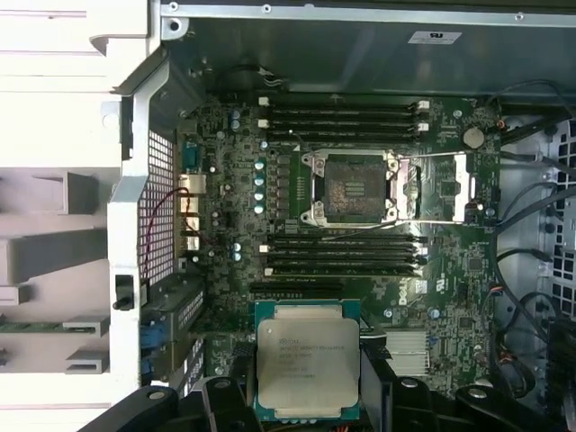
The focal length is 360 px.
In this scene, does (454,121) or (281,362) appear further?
(454,121)

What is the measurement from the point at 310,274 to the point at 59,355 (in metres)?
0.266

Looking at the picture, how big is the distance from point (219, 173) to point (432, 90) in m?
0.215

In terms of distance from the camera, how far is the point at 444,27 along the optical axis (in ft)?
0.660

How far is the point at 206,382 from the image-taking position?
10.7cm

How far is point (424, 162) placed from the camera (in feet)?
1.126

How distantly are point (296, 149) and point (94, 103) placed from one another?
8.19 inches

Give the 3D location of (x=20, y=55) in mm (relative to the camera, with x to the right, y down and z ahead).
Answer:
(-266, -164, 350)

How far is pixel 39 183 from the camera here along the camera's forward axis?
34.7cm

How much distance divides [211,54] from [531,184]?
1.090ft

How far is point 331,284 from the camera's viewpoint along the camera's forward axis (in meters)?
0.345

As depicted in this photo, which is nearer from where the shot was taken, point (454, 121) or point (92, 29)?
point (92, 29)

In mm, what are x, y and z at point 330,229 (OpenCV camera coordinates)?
(41, 8, 343)

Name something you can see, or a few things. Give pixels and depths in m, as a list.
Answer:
- socket (352,187): 0.340 m

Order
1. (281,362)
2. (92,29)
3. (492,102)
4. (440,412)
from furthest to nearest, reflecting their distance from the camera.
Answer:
1. (492,102)
2. (92,29)
3. (281,362)
4. (440,412)

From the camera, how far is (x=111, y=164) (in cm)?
35.5

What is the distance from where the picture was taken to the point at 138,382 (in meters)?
0.194

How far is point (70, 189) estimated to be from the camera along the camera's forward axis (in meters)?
0.316
